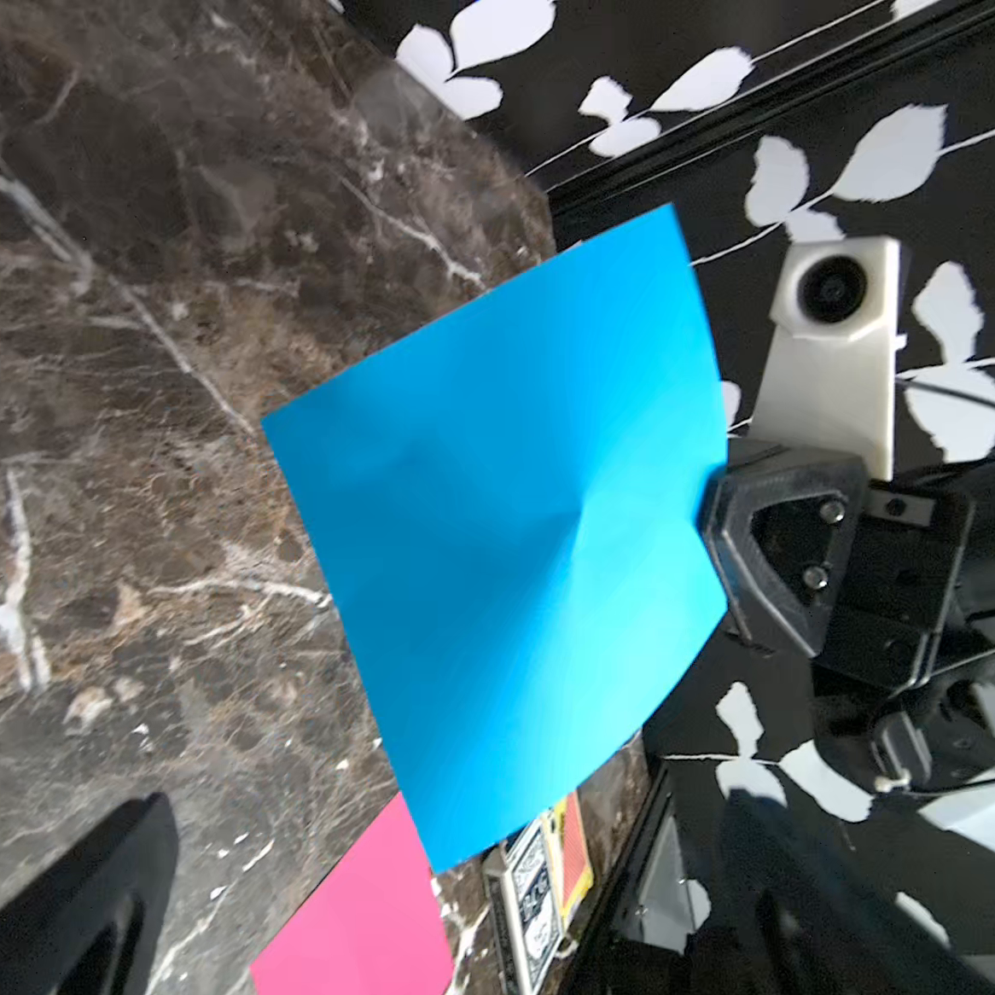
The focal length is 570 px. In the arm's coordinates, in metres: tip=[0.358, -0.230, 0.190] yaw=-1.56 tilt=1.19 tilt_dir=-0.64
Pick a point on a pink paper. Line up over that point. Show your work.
Pink paper: pixel (359, 962)
Where the gripper would land: (10, 779)
Error right in the image ≈ 0.176 m
Error up in the image ≈ -0.090 m
Image right, in the arm's axes = (cos(yaw), sin(yaw)) = (cos(-1.56), sin(-1.56)) = (0.011, -1.000)
Image up, in the arm's axes = (-sin(yaw), cos(yaw)) = (1.000, 0.011)
Move = error right · image right + error up · image up = 0.176 · (0.011, -1.000) + (-0.090) · (1.000, 0.011) = (-0.088, -0.177) m
Target = tip + move = (0.358, -0.230) + (-0.088, -0.177) = (0.270, -0.407) m
Distance to move = √((-0.088)² + (-0.177)²) = 0.198 m
Lined up before moving (within 0.02 m)? 0.198 ≥ 0.02, so no
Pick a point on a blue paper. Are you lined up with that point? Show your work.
Blue paper: pixel (502, 463)
Where the gripper would land: (10, 779)
Error right in the image ≈ 0.007 m
Error up in the image ≈ 0.061 m
Image right, in the arm's axes = (cos(yaw), sin(yaw)) = (cos(-1.56), sin(-1.56)) = (0.011, -1.000)
Image up, in the arm's axes = (-sin(yaw), cos(yaw)) = (1.000, 0.011)
Move = error right · image right + error up · image up = 0.007 · (0.011, -1.000) + 0.061 · (1.000, 0.011) = (0.061, -0.006) m
Target = tip + move = (0.358, -0.230) + (0.061, -0.006) = (0.419, -0.236) m
Distance to move = √(0.061² + (-0.006)²) = 0.061 m
Lined up (within 0.02 m)? 0.061 ≥ 0.02, so no
